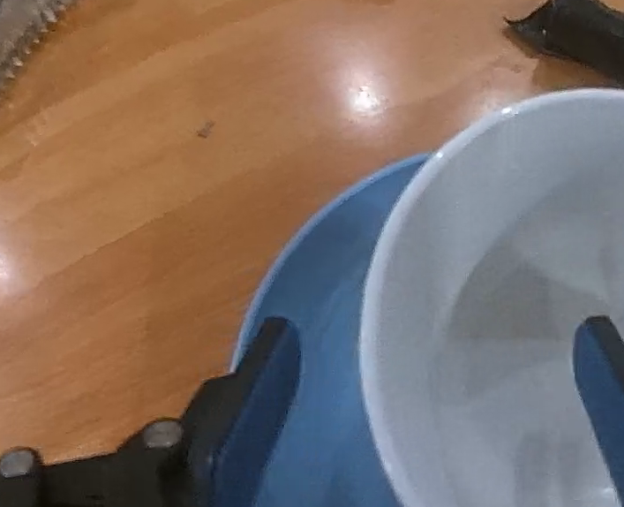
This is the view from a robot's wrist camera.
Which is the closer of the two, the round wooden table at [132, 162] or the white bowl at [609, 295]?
white bowl
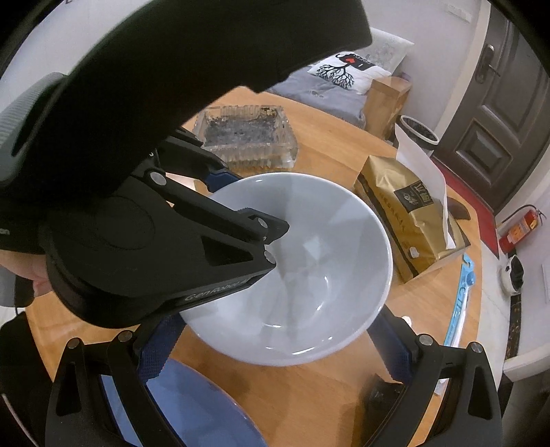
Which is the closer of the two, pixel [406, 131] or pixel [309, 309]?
pixel [309, 309]
